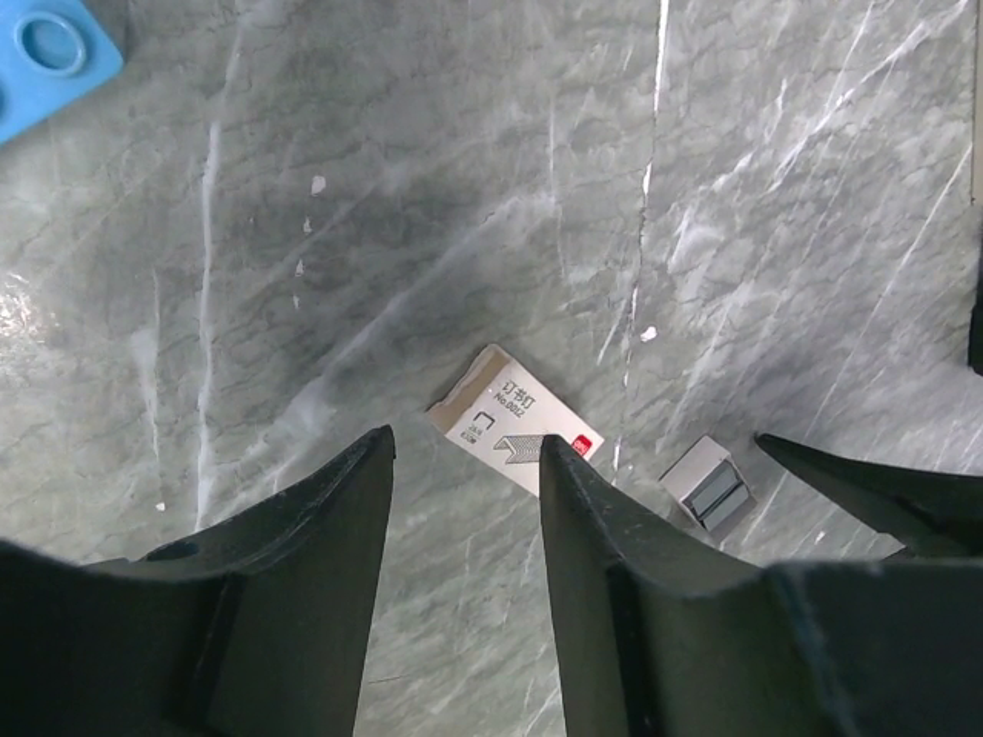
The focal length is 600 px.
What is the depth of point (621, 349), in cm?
21.5
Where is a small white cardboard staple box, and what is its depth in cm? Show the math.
Location: (496, 413)
Edges: (484, 462), (548, 390)
Apparent size = √((548 - 484)² + (462 - 390)²) = 96 px
Physical size ≈ 3.0 cm
Distance from the camera = focal length · physical size / apparent size = 600 · 3.0 / 96 = 18.8 cm
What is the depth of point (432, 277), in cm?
16.7
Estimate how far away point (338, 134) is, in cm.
13.9
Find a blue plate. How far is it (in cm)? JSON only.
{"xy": [56, 52], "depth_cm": 9.6}
